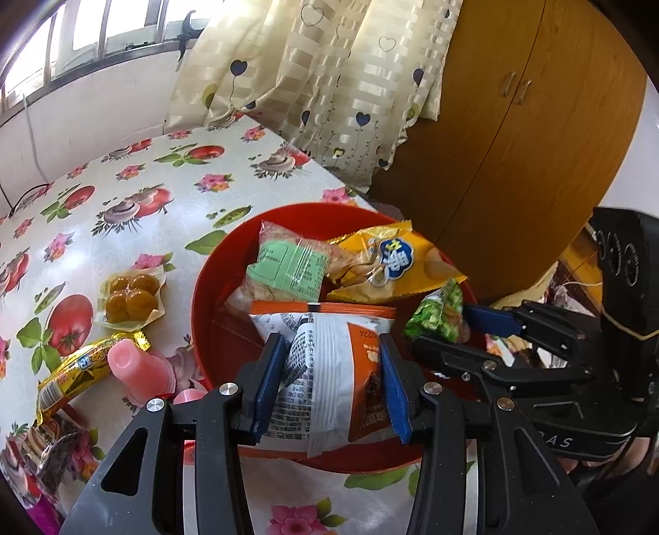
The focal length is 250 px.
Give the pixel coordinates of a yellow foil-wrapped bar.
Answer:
[78, 370]

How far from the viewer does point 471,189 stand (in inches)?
28.94

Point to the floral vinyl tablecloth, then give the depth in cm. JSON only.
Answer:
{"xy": [123, 198], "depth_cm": 25.5}

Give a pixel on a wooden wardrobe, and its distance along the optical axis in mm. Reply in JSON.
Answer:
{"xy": [515, 143], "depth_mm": 537}

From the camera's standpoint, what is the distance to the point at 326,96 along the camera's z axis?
0.586 metres

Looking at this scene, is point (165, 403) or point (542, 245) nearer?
point (165, 403)

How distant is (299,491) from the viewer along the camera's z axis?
12.1 cm

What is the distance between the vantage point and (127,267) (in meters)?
0.195

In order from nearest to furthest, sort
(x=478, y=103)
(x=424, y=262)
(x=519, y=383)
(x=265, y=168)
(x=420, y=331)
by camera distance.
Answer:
(x=519, y=383), (x=420, y=331), (x=424, y=262), (x=265, y=168), (x=478, y=103)

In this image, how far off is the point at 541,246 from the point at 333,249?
2.658 feet

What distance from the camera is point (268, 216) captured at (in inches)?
7.96

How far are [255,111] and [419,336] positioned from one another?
53.6cm

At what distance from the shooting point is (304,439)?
8.6 centimetres

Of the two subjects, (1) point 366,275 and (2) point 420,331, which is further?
(1) point 366,275

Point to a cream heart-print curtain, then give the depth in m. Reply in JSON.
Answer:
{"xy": [329, 82], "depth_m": 0.544}

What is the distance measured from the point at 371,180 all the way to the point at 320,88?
523mm

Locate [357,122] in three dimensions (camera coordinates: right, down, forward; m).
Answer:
(0.091, -0.477, 0.675)

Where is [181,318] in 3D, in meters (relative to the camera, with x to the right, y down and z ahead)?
(-0.121, 0.034, 0.182)

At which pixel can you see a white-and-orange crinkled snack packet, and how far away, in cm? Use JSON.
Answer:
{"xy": [329, 367], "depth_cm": 9.2}

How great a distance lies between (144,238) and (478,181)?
0.897 m

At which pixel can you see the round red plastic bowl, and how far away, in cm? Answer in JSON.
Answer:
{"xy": [206, 288], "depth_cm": 15.6}

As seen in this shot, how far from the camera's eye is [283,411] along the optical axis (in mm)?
86

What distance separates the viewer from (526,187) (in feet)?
1.880
